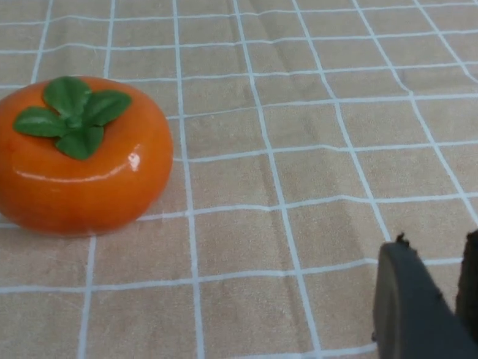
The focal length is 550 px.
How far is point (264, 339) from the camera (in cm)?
22.9
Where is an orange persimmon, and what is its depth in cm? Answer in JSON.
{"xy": [76, 142], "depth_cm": 23.9}
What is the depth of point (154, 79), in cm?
36.2
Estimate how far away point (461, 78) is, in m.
0.361
